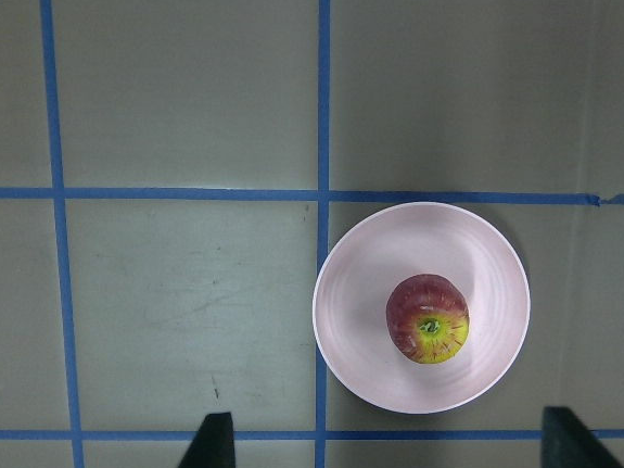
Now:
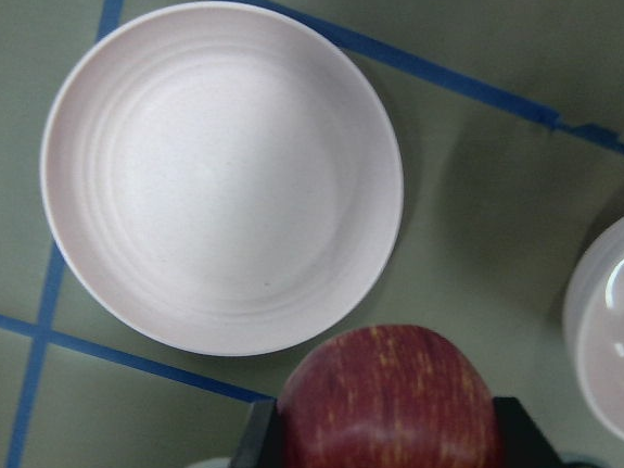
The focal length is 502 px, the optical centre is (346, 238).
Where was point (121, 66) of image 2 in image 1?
[343, 256]
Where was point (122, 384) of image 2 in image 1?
[377, 453]
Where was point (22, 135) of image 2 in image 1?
[286, 312]
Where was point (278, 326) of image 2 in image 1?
[472, 379]
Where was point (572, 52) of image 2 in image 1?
[593, 159]
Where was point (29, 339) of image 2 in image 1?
[313, 441]
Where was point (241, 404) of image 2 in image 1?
[458, 442]
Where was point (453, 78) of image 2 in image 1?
[528, 197]
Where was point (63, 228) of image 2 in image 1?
[331, 360]
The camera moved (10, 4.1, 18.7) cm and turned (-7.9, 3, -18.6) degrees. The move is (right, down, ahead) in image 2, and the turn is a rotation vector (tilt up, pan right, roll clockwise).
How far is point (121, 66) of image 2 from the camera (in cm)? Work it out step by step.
Match in image 1: (343, 256)
Lens distortion: small
With the camera's turn undone = (343, 256) rotated by (7.9, -3, 18.6) degrees = (323, 182)
Parallax in x = 323 - 121 = 202 px
Pixels from centre = 323 - 346 = -23 px
Depth = (focal length * move right - pixels from centre * move ahead) / parallax = (502 * 10 - (-23) * 18.7) / 202 = (5020 - (-430.1)) / 202 = 5450.1 / 202 = 27.0 cm
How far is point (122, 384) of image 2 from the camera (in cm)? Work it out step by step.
Match in image 1: (377, 453)
Lens distortion: small
With the camera's turn undone = (377, 453) rotated by (7.9, -3, 18.6) degrees = (294, 371)
Parallax in x = 294 - 122 = 172 px
Pixels from centre = 294 - 346 = -52 px
Depth = (focal length * move right - pixels from centre * move ahead) / parallax = (502 * 10 - (-52) * 18.7) / 172 = (5020 - (-972.4)) / 172 = 5992.4 / 172 = 34.8 cm
